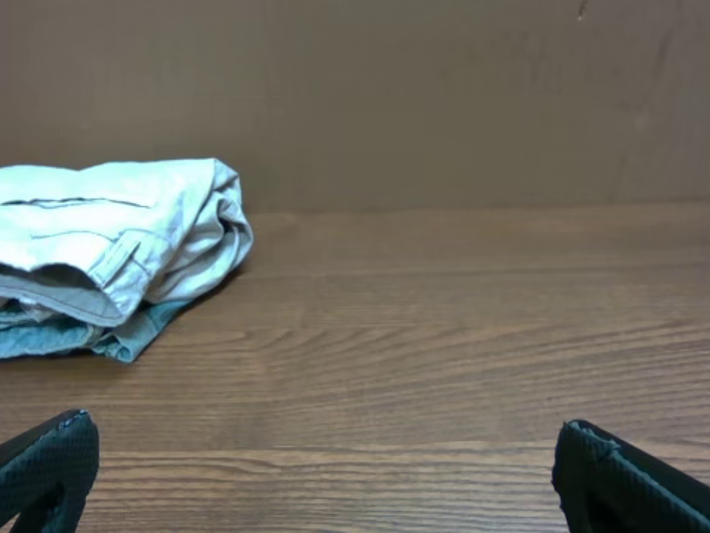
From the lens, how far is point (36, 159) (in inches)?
22.05

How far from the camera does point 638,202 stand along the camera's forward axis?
0.635 metres

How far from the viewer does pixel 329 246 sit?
21.12 inches

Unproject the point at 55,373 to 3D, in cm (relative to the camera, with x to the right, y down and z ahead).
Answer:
(-23.0, 8.2, 35.4)

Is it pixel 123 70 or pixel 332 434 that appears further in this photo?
pixel 123 70

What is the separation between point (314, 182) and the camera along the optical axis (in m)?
0.596

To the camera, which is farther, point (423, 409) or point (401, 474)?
point (423, 409)

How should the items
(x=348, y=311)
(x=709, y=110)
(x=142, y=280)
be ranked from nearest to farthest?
(x=142, y=280) → (x=348, y=311) → (x=709, y=110)

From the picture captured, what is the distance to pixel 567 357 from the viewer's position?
1.229 ft

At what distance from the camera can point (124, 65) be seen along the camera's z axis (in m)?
0.504

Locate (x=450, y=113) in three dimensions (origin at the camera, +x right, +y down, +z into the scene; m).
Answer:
(0.108, -0.175, 0.555)

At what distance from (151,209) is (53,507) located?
319 millimetres

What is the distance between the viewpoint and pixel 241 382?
34.8 cm

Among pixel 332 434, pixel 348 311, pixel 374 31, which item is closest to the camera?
pixel 332 434

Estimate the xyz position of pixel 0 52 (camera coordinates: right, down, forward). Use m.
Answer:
(-0.379, -0.229, 0.490)

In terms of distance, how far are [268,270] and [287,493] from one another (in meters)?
0.258

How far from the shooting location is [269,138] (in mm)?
560

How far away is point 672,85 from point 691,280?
0.235 meters

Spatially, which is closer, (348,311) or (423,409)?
(423,409)

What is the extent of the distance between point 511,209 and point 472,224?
0.229ft

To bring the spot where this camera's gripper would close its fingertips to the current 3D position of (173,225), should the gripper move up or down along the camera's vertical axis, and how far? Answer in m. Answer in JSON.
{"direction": "up", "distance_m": 0.066}

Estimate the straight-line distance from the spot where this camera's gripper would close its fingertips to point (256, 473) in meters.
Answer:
0.214

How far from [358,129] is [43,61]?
1.152 feet

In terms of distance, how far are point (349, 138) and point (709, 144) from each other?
0.435 metres

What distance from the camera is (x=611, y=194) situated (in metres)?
0.628

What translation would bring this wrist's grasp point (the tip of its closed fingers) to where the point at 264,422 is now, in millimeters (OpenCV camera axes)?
(-55, 70, 221)

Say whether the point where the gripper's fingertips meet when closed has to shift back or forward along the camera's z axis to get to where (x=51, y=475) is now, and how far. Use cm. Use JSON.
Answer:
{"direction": "back", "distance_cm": 1.7}
